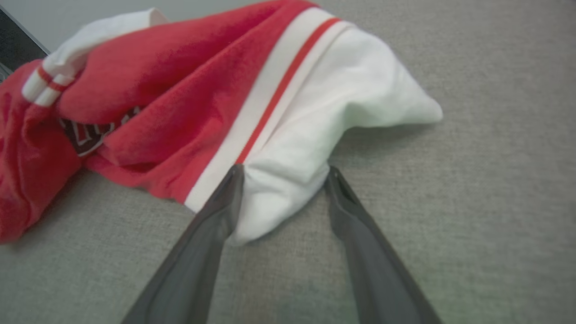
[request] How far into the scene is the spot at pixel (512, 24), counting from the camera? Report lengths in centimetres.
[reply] 14.5
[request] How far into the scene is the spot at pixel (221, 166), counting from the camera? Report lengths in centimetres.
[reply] 11.2
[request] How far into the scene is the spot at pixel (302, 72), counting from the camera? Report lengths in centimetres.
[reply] 9.7
